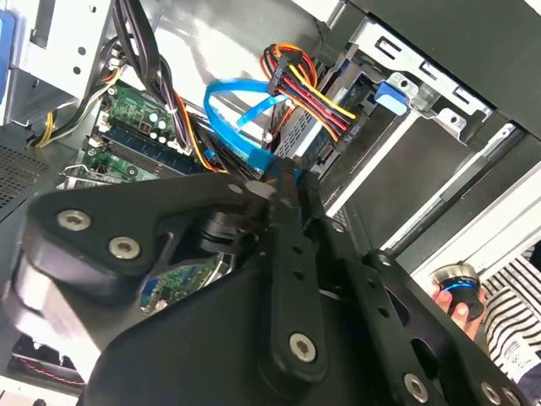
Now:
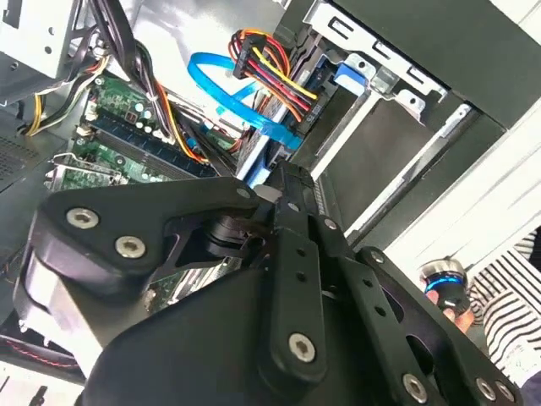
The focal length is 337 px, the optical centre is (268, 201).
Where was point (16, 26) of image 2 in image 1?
[44, 46]
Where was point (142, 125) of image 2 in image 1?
[156, 135]
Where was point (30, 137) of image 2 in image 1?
[40, 148]
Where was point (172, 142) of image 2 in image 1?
[188, 153]
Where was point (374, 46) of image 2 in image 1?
[421, 67]
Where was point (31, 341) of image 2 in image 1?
[46, 359]
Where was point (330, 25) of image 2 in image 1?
[377, 45]
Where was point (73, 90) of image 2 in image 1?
[84, 101]
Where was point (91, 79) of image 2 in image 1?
[104, 89]
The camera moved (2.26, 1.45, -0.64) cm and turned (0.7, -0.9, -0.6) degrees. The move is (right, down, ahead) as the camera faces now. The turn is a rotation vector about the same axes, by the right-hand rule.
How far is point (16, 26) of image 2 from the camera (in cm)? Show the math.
Same point in image 1: (44, 46)
Lens distortion: small
Without the rotation = (44, 46) rotated by (-0.7, 0.9, 0.6) degrees = (54, 50)
Parallax in x = 54 - 16 = 38 px
Pixels from centre = 54 - 268 = -214 px
Depth = (focal length × move right - pixels from centre × move ahead) / parallax = (337 × 2.26 - (-214) × (-0.64)) / 38 = (761.62 - 136.96) / 38 = 624.66 / 38 = 16.4 cm
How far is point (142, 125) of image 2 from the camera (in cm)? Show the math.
Same point in image 1: (156, 135)
Lens distortion: small
Without the rotation = (156, 135) rotated by (-0.7, 0.9, 0.6) degrees = (163, 138)
Parallax in x = 163 - 142 = 21 px
Pixels from centre = 163 - 268 = -105 px
Depth = (focal length × move right - pixels from centre × move ahead) / parallax = (337 × 2.26 - (-105) × (-0.64)) / 21 = (761.62 - 67.2) / 21 = 694.42 / 21 = 33.1 cm
